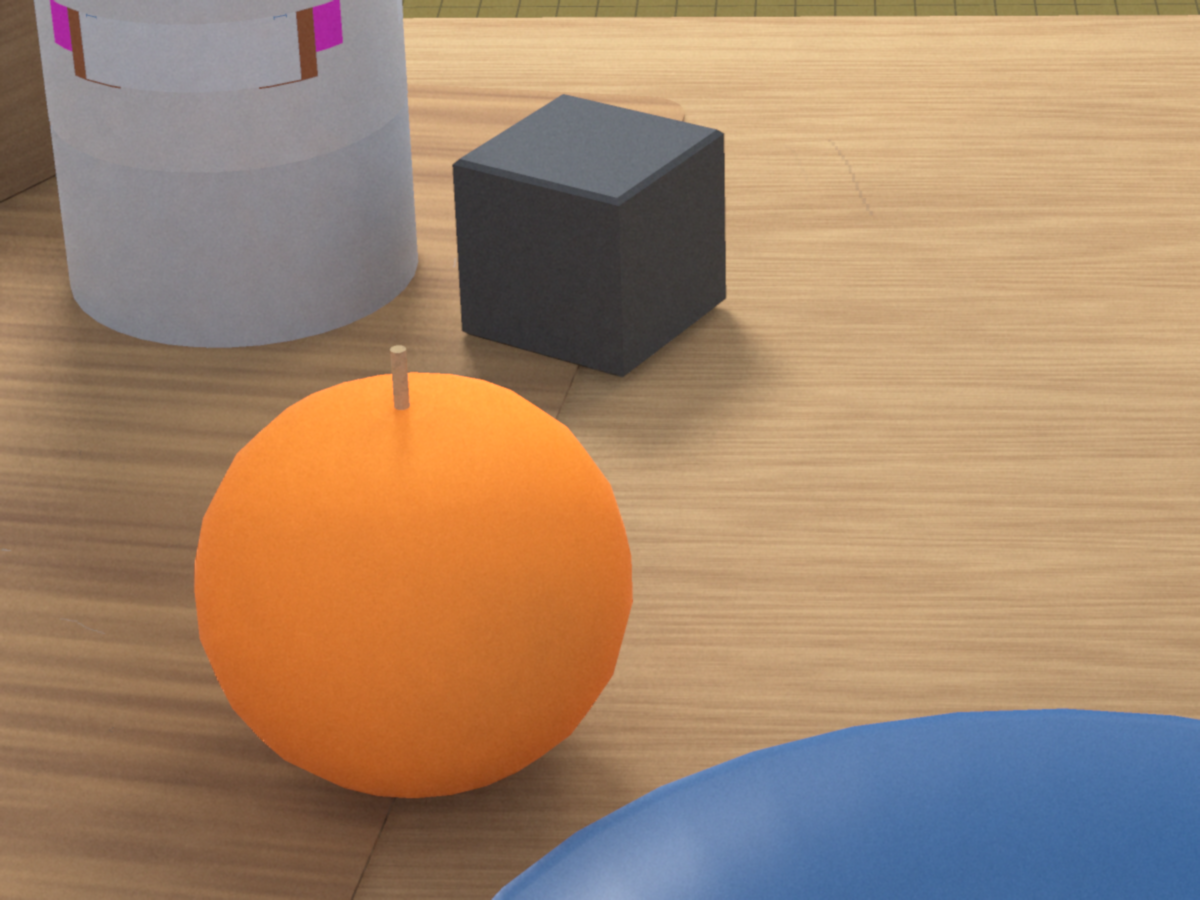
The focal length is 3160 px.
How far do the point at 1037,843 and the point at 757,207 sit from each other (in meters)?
0.258

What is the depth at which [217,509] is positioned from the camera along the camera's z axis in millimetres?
501

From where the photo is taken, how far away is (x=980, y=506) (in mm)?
595

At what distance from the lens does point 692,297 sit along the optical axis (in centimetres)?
65.6

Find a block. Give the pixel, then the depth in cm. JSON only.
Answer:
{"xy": [591, 233], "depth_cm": 62.8}

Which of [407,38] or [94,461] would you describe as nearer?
[94,461]

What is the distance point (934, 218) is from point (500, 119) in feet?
0.378

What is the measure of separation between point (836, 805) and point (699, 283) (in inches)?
7.62

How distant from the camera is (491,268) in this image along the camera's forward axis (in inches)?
25.49

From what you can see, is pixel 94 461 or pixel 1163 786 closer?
pixel 1163 786

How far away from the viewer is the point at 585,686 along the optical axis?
19.66 inches

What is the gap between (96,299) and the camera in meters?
0.668

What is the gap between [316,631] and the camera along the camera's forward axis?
482 mm

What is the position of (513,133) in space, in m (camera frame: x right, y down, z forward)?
(-0.018, -0.065, 0.651)

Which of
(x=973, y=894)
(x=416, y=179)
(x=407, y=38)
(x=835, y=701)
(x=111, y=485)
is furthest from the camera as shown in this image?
(x=407, y=38)

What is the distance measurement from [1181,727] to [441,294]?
0.235 metres

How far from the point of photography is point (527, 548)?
0.485 metres

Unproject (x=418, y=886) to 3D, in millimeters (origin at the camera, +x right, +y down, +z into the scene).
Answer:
(-29, 69, 499)
